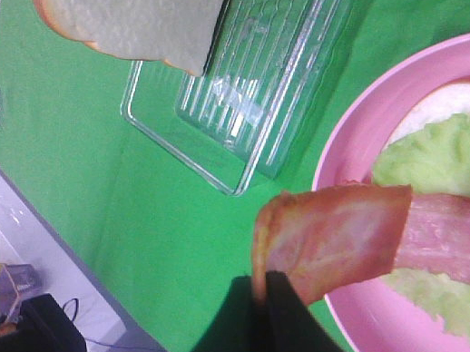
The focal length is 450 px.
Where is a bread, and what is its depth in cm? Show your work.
Pixel: (165, 24)
Endpoints: (56, 31), (213, 31)
Size in pixels = 213 - 56 = 157 px
Actual size: about 11.3 cm
Distance from the camera = focal length * actual size / size in pixels = 450 * 11.3 / 157 = 32.4 cm
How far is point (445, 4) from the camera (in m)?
0.25
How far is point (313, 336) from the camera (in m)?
0.09
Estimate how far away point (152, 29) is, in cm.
31.1
